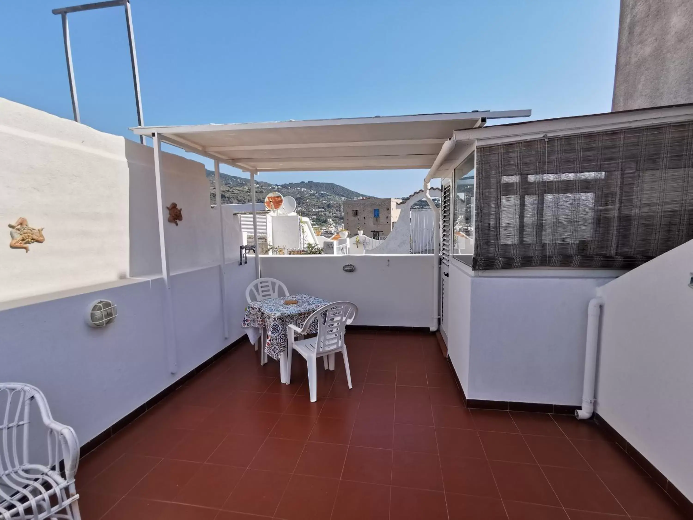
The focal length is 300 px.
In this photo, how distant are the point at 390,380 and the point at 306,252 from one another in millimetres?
5695

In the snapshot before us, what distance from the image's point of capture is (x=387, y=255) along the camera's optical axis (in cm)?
489

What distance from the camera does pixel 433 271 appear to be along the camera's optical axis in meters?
4.73

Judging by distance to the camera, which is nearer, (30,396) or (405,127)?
(30,396)

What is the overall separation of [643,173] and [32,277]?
4.52 metres

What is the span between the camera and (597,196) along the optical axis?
7.96ft

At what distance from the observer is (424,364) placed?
12.3ft

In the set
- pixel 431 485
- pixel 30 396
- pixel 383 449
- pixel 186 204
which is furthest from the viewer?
pixel 186 204

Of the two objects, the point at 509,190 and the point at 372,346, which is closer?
the point at 509,190

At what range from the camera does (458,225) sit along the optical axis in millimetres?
3527

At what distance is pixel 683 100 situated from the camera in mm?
3299

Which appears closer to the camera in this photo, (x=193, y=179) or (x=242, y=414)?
(x=242, y=414)

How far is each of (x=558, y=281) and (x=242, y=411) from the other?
3.03 meters

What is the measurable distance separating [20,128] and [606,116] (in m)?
4.16

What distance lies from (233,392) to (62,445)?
189 cm

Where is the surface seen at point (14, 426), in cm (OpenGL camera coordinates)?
(-162, -81, -148)

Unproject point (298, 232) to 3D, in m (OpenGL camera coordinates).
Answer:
(-2.02, 1.16, -12.62)

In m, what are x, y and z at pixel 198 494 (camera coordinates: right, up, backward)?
(-0.93, -1.47, -1.90)

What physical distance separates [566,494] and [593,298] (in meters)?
1.48

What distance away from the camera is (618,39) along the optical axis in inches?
188

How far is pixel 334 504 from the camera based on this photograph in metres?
1.80

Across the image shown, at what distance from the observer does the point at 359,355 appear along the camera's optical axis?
160 inches

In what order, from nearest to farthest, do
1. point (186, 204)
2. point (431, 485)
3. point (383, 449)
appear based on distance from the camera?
point (431, 485) → point (383, 449) → point (186, 204)
